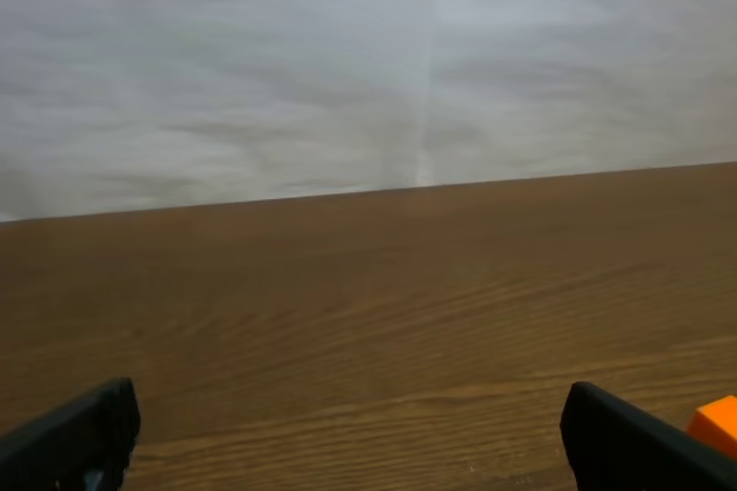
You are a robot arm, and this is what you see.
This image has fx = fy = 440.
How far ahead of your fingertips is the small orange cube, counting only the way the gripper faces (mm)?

About 97 millimetres.

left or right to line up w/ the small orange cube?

Pretty sure it's right.

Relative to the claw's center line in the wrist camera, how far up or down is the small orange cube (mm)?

Nudge it 104 millimetres down.

